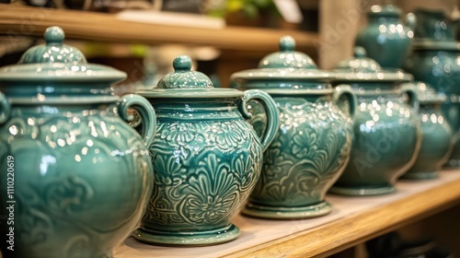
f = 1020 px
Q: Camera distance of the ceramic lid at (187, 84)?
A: 134 centimetres
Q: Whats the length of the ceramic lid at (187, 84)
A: 14 centimetres
